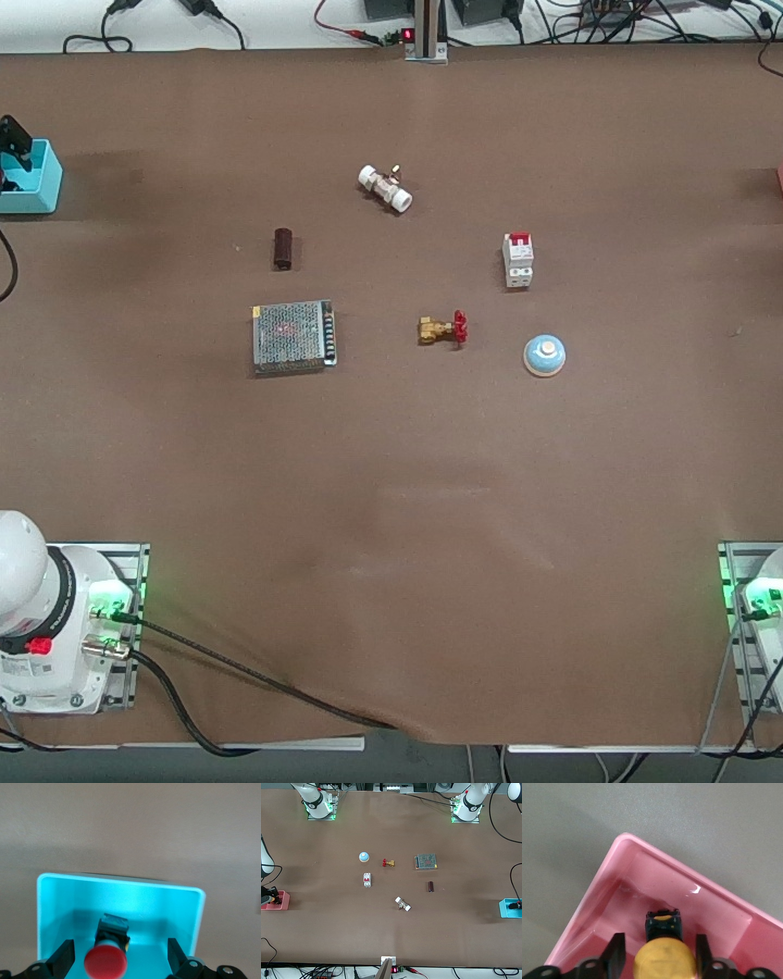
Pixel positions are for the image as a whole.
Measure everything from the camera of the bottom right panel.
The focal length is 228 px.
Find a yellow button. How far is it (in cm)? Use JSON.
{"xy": [663, 968], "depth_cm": 13.4}
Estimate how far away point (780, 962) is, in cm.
16.1
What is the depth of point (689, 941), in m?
0.215
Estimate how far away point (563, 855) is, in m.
0.203
